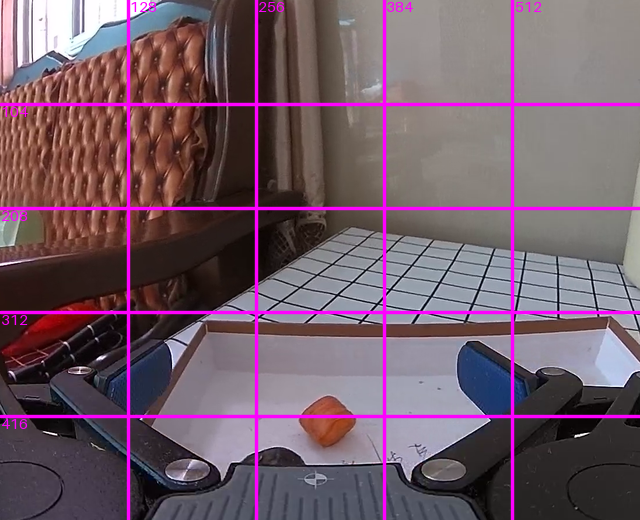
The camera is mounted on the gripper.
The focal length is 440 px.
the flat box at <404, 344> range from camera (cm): 31.4
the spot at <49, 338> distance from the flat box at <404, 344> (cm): 51.2
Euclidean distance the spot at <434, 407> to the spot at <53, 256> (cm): 33.0
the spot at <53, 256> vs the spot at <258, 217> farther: spot at <258, 217>
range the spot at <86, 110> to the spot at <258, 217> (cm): 44.8
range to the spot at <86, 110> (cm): 71.8
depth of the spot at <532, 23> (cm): 49.6
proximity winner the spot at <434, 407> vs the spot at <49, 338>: spot at <434, 407>
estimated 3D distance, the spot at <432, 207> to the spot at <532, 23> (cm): 32.2
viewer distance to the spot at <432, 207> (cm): 65.9
